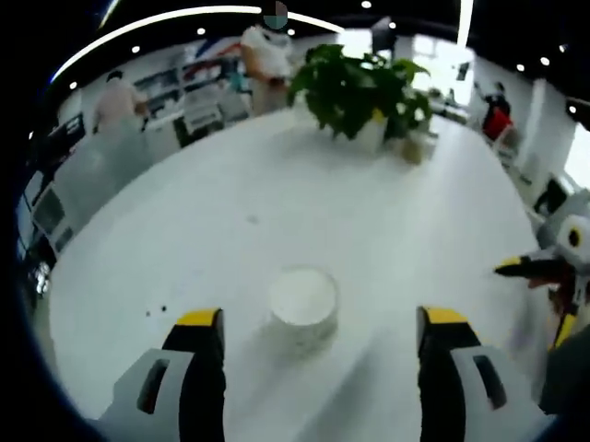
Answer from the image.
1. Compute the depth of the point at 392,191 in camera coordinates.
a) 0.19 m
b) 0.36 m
b) 0.36 m
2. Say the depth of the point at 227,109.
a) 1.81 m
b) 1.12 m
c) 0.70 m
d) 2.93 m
a) 1.81 m
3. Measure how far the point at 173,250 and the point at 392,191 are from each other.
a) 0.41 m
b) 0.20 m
a) 0.41 m
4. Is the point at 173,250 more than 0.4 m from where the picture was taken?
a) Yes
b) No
b) No
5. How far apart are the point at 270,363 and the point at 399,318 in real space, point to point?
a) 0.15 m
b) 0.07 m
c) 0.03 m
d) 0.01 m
a) 0.15 m
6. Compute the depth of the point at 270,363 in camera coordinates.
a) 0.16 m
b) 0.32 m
a) 0.16 m
